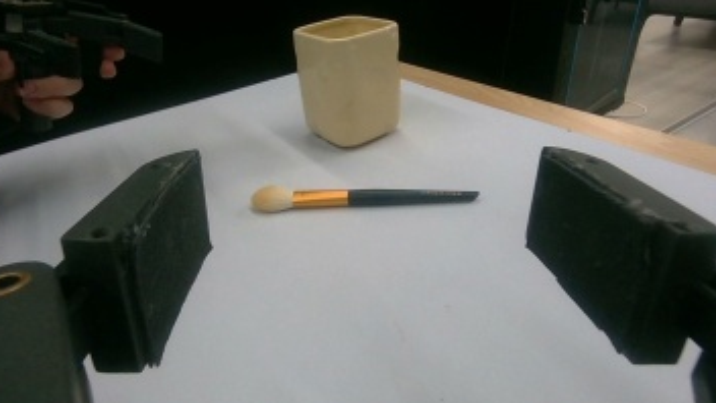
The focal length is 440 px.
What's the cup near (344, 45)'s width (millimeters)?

99 mm or so.

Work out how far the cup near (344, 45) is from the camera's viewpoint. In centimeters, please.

38.8 cm from the camera.

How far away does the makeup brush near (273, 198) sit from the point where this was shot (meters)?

0.359 m, roughly.

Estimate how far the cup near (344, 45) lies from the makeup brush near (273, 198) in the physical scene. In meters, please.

It comes to 0.148 m.

